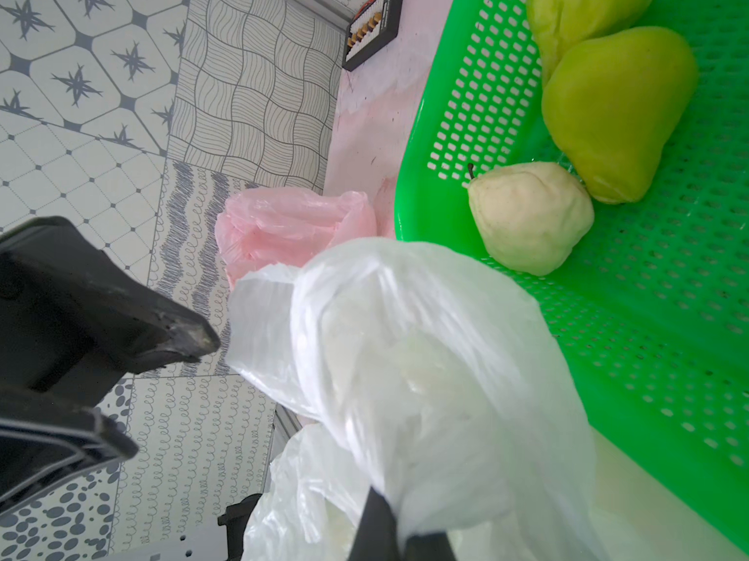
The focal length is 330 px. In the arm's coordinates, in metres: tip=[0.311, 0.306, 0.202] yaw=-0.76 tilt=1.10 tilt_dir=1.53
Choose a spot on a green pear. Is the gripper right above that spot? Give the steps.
Green pear: pixel (620, 88)
Spot straight below the gripper: (633, 422)
Offset right in the picture ≈ 0.042 m (measured in the arm's xy plane; from this camera angle, the point appears left of the landing spot)
Offset up in the picture ≈ 0.159 m
Picture right, in the arm's axes = (cos(yaw), sin(yaw)) = (cos(-0.76), sin(-0.76)) = (0.725, -0.689)
Picture up, in the arm's axes = (-sin(yaw), cos(yaw)) = (0.689, 0.725)
Move = offset right * picture right + offset up * picture up = 0.042 * (0.725, -0.689) + 0.159 * (0.689, 0.725) = (0.140, 0.086) m
New position = tip + move = (0.311, 0.306) + (0.140, 0.086) = (0.451, 0.392) m
Length of the move = sqrt(0.140^2 + 0.086^2) = 0.164 m
Lined up (within 0.02 m)? 0.164 >= 0.02, so no
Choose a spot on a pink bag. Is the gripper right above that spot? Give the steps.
Pink bag: pixel (276, 226)
Spot straight below the gripper: (633, 422)
Offset right in the picture ≈ -0.285 m
Offset up in the picture ≈ 0.183 m
Picture right, in the arm's axes = (cos(yaw), sin(yaw)) = (cos(-0.76), sin(-0.76)) = (0.725, -0.689)
Picture up, in the arm's axes = (-sin(yaw), cos(yaw)) = (0.689, 0.725)
Move = offset right * picture right + offset up * picture up = -0.285 * (0.725, -0.689) + 0.183 * (0.689, 0.725) = (-0.081, 0.329) m
New position = tip + move = (0.311, 0.306) + (-0.081, 0.329) = (0.230, 0.635) m
Length of the move = sqrt((-0.081)^2 + 0.329^2) = 0.339 m
Lined up (within 0.02 m)? 0.339 >= 0.02, so no
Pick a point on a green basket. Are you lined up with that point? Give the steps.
Green basket: pixel (705, 305)
Spot straight below the gripper: (633, 422)
Offset right in the picture ≈ 0.044 m
Offset up in the picture ≈ 0.061 m
Picture right, in the arm's axes = (cos(yaw), sin(yaw)) = (cos(-0.76), sin(-0.76)) = (0.725, -0.689)
Picture up, in the arm's axes = (-sin(yaw), cos(yaw)) = (0.689, 0.725)
Move = offset right * picture right + offset up * picture up = 0.044 * (0.725, -0.689) + 0.061 * (0.689, 0.725) = (0.074, 0.014) m
New position = tip + move = (0.311, 0.306) + (0.074, 0.014) = (0.385, 0.320) m
Length of the move = sqrt(0.074^2 + 0.014^2) = 0.075 m
Lined up (within 0.02 m)? 0.075 >= 0.02, so no
